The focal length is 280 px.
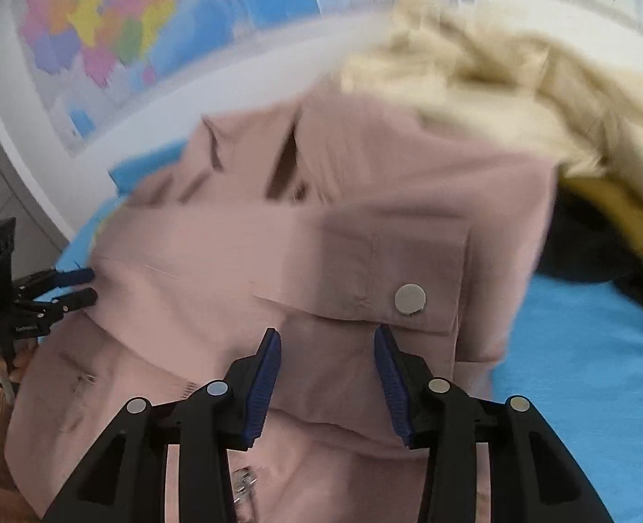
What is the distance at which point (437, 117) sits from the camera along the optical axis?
12.2cm

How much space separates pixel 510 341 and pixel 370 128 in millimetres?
135

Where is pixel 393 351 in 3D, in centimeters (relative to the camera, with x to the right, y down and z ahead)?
(2.6, 3.2, 9.5)

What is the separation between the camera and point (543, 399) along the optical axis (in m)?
0.10

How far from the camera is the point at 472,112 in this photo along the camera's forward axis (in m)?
0.12

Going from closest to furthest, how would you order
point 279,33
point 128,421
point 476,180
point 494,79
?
1. point 128,421
2. point 476,180
3. point 494,79
4. point 279,33

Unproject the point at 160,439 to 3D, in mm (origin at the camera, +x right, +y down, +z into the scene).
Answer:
(-47, 52, 60)

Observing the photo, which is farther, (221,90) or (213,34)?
(221,90)

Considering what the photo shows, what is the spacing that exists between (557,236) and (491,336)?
0.278 feet

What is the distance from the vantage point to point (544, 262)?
4.87 inches

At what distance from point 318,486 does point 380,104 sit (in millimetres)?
186

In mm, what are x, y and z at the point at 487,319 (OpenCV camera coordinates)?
(66, 23, 96)

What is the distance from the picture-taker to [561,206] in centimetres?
12.2

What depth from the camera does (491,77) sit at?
0.427ft

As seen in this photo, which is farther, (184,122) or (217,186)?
(184,122)

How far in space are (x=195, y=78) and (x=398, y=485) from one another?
411 millimetres

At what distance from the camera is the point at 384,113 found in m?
0.12

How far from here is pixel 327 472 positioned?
0.10 m

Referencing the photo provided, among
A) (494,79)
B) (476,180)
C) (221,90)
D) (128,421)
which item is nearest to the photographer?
(128,421)

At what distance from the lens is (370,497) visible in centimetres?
8.9

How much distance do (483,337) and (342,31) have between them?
0.25 metres

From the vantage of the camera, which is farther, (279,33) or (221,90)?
(221,90)

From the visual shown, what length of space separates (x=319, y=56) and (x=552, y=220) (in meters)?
0.23
